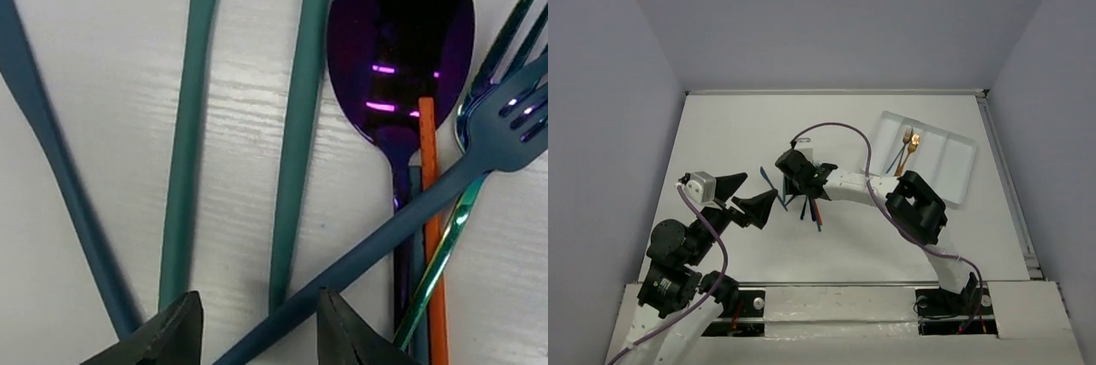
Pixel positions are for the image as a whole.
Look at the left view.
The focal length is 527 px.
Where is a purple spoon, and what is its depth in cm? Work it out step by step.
Pixel: (400, 40)
Edges: (329, 72), (465, 77)
Size in the image = √((465 - 329)² + (77 - 72)²) = 136 px
True size ≈ 3.8 cm
Depth = focal length · true size / size in the image = 527 · 3.8 / 136 = 14.7 cm
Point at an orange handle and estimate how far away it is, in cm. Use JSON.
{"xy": [431, 233], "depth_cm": 15.6}
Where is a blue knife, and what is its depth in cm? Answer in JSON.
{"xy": [36, 113], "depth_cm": 18.0}
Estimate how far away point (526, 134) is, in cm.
14.7
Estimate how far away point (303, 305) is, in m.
0.17
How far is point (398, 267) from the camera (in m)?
0.16
